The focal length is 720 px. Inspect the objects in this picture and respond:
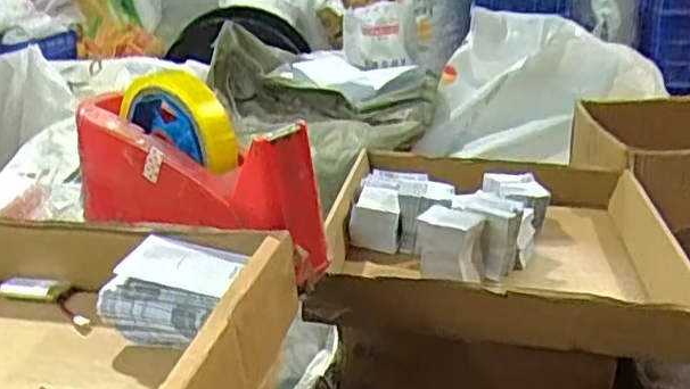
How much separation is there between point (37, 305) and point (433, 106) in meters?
1.016

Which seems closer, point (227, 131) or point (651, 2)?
point (227, 131)

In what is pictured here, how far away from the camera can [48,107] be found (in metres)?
1.659

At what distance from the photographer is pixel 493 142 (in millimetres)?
1437

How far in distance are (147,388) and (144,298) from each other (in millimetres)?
49

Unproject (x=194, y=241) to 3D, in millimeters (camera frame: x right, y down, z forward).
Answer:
(-92, 29, 440)

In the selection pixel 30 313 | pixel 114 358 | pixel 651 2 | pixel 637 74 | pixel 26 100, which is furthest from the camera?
pixel 651 2

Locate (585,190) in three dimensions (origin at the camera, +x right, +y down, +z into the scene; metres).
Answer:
(0.325, -0.005, 0.973)

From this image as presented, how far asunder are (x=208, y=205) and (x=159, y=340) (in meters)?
0.095

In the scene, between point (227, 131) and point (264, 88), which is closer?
point (227, 131)

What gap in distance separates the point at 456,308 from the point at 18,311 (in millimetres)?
362

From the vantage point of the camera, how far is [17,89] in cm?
175.0

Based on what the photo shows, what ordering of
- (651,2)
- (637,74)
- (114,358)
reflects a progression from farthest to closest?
(651,2)
(637,74)
(114,358)

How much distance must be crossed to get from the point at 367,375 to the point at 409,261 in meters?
0.138

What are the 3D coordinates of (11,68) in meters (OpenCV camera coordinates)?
(-0.811, -0.306, 1.754)

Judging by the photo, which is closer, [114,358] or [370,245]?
[114,358]

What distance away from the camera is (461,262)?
0.749 metres

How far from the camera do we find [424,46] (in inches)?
111.40

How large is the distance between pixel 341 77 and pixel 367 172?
719 millimetres

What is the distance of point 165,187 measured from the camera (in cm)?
48.0

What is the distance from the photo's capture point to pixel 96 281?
472 millimetres

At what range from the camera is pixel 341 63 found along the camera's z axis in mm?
1578

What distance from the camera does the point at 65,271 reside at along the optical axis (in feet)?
1.550
